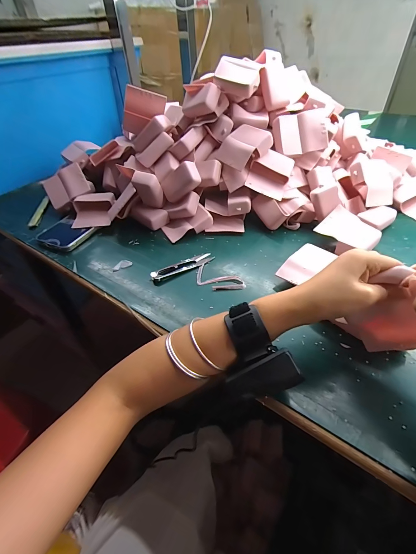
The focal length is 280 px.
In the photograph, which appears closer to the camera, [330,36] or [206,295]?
[206,295]

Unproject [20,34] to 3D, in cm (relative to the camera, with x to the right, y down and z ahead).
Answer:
(-37.0, -47.9, 54.8)

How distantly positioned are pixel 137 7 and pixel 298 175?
848 mm

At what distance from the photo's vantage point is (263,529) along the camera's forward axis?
54.1 centimetres

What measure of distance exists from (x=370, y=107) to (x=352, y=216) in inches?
54.60

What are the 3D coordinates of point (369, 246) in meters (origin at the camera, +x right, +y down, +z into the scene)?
(0.250, -0.048, 0.429)

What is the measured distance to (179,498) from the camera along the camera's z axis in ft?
1.421

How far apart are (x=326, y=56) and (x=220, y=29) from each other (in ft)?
2.181

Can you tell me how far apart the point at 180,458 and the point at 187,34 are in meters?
1.018

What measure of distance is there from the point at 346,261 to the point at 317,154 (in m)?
0.327

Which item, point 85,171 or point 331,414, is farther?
point 85,171

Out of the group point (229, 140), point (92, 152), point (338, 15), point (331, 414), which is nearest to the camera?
point (331, 414)

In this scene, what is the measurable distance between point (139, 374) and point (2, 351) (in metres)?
1.045

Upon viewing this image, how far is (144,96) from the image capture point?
47.1cm

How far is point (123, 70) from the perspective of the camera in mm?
707

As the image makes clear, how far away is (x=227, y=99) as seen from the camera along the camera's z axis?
0.499 meters

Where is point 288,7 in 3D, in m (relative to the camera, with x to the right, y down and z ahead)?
(0.385, -1.283, 1.321)

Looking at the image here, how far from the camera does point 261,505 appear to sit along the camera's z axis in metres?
0.569

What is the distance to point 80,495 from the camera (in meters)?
0.209

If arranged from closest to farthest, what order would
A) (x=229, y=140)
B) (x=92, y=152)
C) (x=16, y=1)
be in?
(x=229, y=140), (x=92, y=152), (x=16, y=1)

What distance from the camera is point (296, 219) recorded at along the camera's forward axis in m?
0.492

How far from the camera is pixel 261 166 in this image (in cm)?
48.5

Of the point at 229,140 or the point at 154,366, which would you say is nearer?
the point at 154,366
